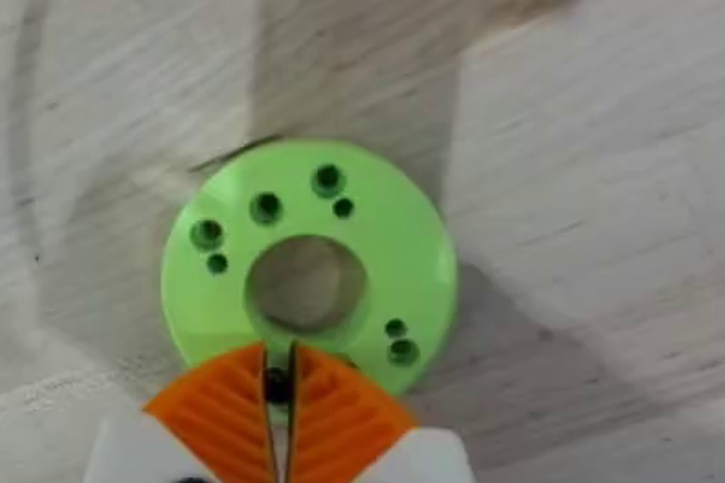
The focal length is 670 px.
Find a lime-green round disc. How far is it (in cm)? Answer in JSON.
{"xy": [301, 186], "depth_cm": 20.1}
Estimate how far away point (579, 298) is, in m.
0.215
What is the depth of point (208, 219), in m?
0.200
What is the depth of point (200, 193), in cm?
19.7
